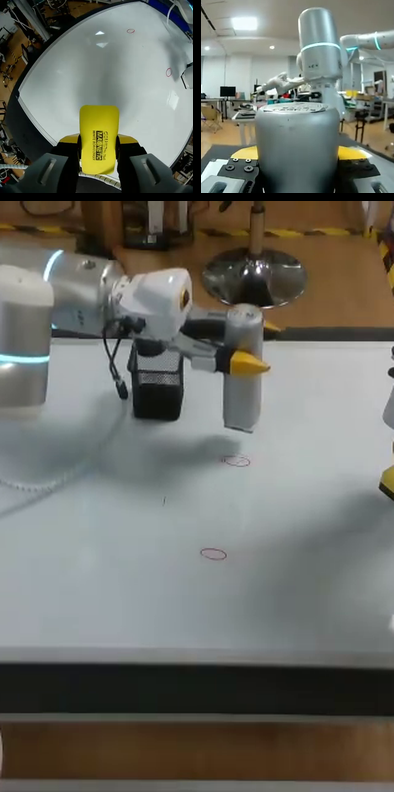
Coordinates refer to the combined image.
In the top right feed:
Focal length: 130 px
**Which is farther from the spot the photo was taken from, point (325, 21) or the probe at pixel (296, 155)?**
Point (325, 21).

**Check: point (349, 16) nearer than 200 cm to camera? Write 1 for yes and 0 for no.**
0

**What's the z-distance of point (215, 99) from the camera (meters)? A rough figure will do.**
Roughly 3.92 m.

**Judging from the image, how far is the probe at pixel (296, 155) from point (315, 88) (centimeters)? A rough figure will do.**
Roughly 24 cm.

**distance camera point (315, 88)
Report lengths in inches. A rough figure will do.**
Roughly 12 in.

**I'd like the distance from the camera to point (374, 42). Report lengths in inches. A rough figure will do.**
Roughly 21 in.

